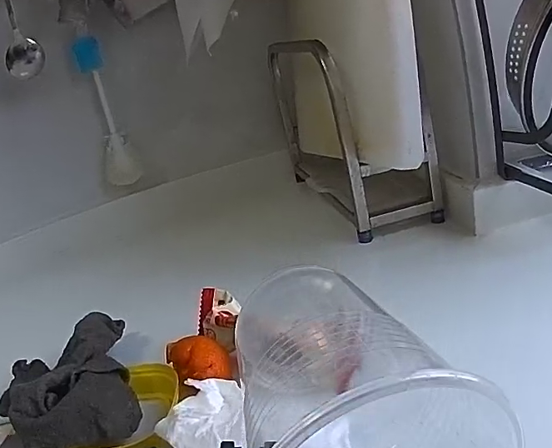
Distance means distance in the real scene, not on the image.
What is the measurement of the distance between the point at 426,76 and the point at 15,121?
17.51 inches

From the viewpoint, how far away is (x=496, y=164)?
388 millimetres

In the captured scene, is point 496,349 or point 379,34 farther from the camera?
point 379,34

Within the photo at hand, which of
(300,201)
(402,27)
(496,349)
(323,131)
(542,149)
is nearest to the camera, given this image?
(496,349)

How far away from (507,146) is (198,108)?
1.136 feet

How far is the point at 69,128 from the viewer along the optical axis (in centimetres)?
56.1

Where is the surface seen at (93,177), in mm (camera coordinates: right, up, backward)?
(-214, 61, -583)

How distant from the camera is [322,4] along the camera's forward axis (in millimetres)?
407

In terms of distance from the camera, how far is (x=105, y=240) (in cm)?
59.3

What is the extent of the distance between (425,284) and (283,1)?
0.374m

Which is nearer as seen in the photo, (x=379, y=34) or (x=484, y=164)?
(x=379, y=34)

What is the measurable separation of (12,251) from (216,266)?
11.76 inches

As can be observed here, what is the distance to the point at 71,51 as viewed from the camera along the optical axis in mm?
529

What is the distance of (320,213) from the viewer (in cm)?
50.9

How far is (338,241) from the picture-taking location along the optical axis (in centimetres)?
43.7

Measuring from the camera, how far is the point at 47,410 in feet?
0.777

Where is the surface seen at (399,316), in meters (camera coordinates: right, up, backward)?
(0.078, -0.057, -0.315)

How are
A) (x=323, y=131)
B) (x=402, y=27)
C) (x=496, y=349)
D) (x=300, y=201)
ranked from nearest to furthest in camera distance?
1. (x=496, y=349)
2. (x=402, y=27)
3. (x=323, y=131)
4. (x=300, y=201)

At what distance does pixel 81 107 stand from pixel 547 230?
49.5 cm

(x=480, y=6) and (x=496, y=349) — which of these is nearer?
(x=496, y=349)

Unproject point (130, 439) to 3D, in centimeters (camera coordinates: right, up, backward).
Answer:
(-7.7, -11.1, -24.4)

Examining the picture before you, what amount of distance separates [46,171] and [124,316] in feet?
0.879

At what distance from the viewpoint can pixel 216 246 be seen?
0.491 m
